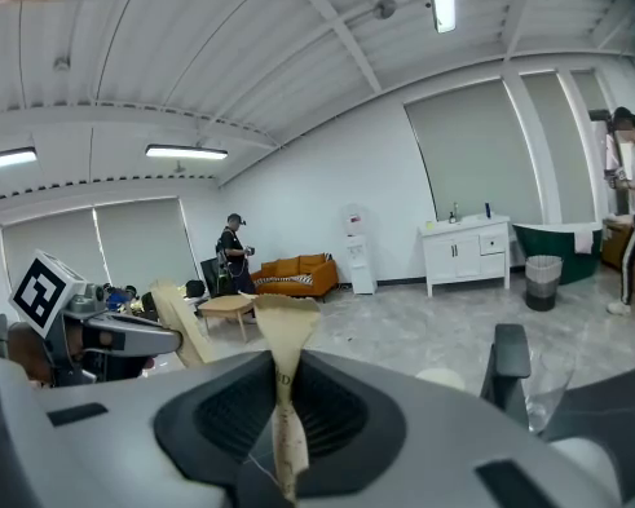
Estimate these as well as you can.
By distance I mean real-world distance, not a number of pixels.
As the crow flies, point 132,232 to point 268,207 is 2.75 meters.
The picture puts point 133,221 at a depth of 2.72 meters.
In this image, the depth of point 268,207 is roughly 3.76 meters.
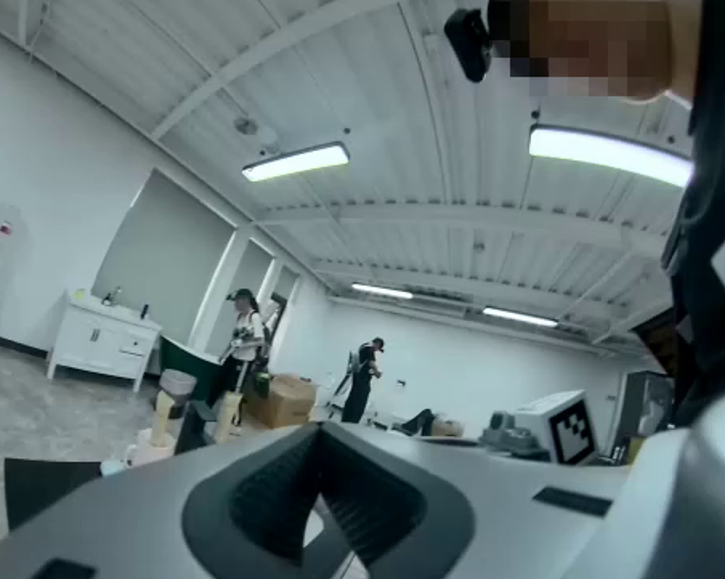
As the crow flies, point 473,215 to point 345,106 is 1.54 meters.
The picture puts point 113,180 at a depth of 1.68 meters.
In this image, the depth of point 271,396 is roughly 2.88 meters.
